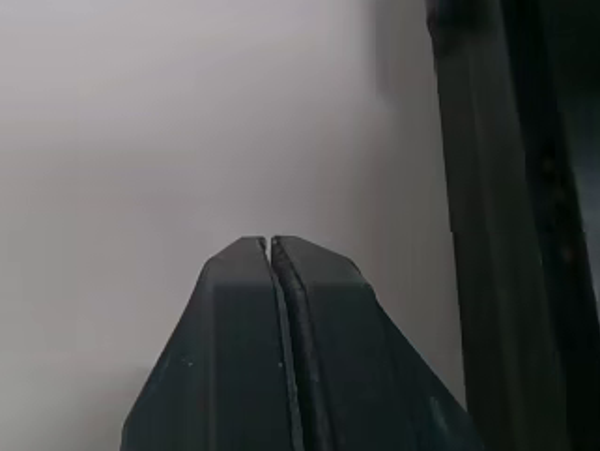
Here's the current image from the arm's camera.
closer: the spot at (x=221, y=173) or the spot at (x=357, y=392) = The spot at (x=357, y=392).
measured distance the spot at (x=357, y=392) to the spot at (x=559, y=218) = 6 cm.
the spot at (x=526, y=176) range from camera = 12 cm.
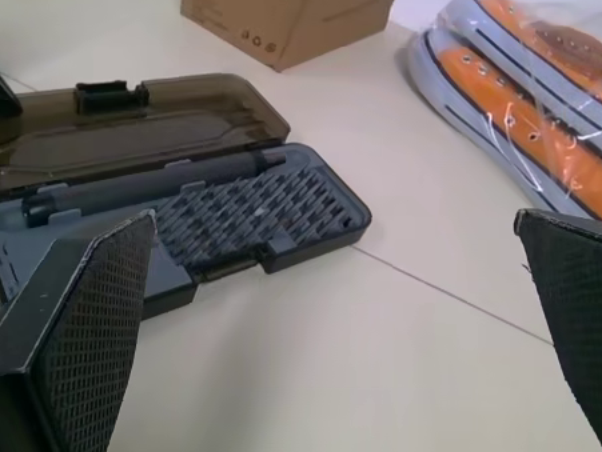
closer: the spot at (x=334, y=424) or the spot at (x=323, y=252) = The spot at (x=334, y=424).
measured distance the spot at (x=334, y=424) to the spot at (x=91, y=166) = 18 cm.
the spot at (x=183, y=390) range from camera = 22 cm.
